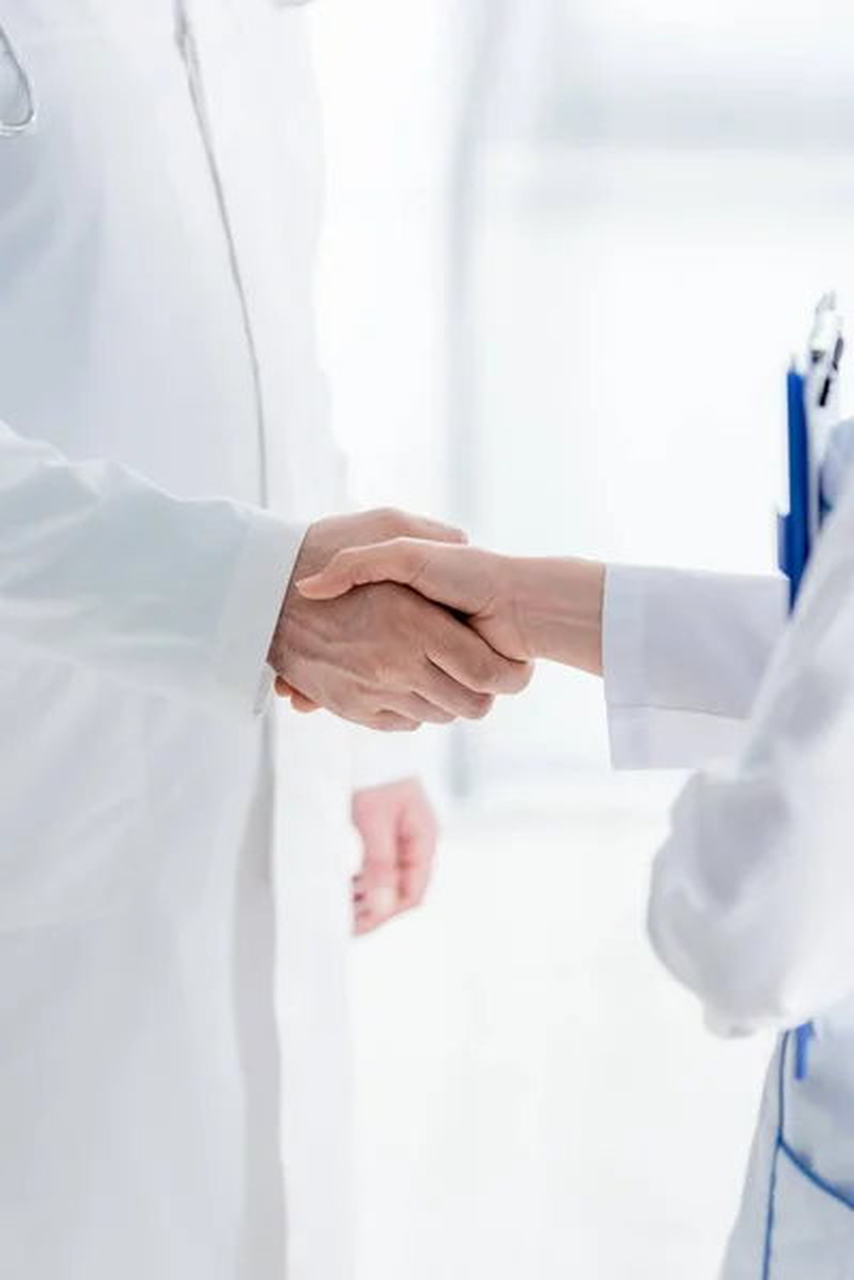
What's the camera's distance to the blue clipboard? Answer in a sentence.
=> The camera sees the blue clipboard at a depth of 113.8 cm.
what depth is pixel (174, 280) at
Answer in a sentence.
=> In this image, the depth of pixel (174, 280) is roughly 149.8 cm.
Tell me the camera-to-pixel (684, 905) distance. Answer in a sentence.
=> The camera sees pixel (684, 905) at a depth of 107.0 cm.
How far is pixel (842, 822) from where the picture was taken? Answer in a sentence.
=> From the lens, pixel (842, 822) is about 105.7 cm away.
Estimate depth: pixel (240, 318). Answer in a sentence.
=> The depth of pixel (240, 318) is 152.1 cm.
